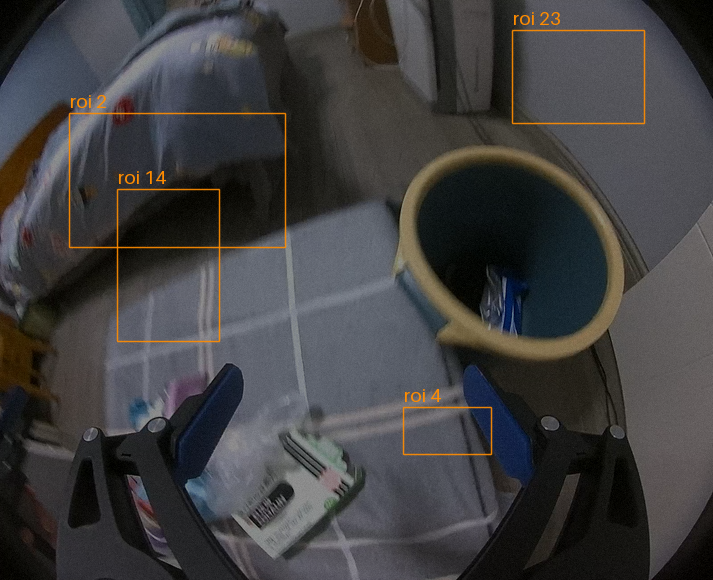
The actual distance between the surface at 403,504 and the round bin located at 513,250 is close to 15.7 in.
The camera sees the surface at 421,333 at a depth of 9.5 in.
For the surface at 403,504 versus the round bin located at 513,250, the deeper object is the round bin located at 513,250.
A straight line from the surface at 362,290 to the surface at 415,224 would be 3.3 in long.
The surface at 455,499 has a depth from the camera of 6.7 in.
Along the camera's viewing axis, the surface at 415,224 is 10.1 in out.
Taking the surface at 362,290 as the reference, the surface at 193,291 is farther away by 2.3 in.
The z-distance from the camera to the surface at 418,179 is 11.0 in.
